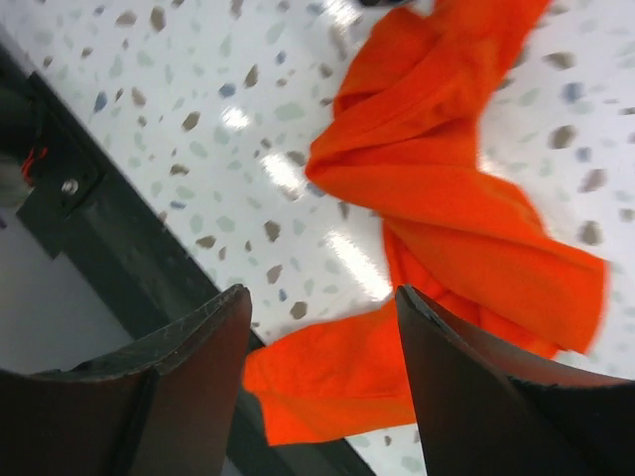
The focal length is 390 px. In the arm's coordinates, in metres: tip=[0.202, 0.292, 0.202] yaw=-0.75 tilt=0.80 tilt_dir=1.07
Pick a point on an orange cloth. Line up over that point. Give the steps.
Orange cloth: at (466, 238)
Going straight down, the gripper lands at: (378, 242)
Error right in the image ~ 0.068 m
Error up in the image ~ 0.010 m
Image right, in the arm's axes = (cos(yaw), sin(yaw)) = (cos(-0.75), sin(-0.75)) = (0.732, -0.682)
Image up, in the arm's axes = (-sin(yaw), cos(yaw)) = (0.682, 0.732)
Move = error right * image right + error up * image up = 0.068 * (0.732, -0.682) + 0.010 * (0.682, 0.732) = (0.057, -0.039) m
New position = tip + move = (0.202, 0.292) + (0.057, -0.039) = (0.259, 0.253) m
Length of the move = sqrt(0.057**2 + (-0.039)**2) = 0.069 m
Lined up to begin with (within 0.02 m)? 0.069 >= 0.02, so no
